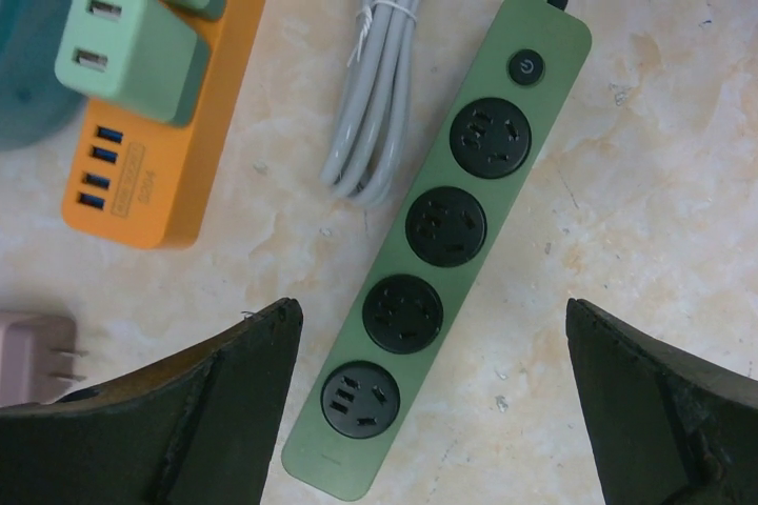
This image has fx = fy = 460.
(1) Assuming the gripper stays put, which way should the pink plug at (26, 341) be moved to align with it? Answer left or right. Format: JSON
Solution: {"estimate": "right"}
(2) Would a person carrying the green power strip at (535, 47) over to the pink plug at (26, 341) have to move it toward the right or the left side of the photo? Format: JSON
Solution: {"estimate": "left"}
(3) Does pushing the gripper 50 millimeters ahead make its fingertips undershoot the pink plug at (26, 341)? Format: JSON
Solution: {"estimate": false}
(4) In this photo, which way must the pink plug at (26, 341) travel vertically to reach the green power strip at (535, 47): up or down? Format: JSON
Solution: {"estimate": "up"}
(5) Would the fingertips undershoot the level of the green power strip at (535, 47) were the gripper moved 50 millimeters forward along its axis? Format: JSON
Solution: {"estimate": true}
